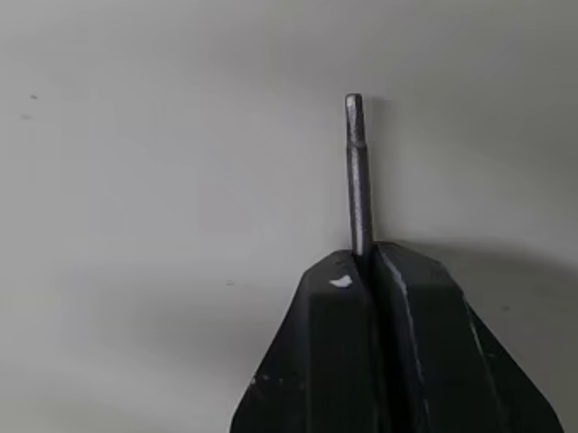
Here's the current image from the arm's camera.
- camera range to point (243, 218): 0.11 meters
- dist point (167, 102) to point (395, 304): 0.05 meters
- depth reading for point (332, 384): 0.07 meters
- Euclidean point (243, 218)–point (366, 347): 0.04 meters
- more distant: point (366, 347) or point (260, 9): Point (260, 9)
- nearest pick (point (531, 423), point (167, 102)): Point (531, 423)
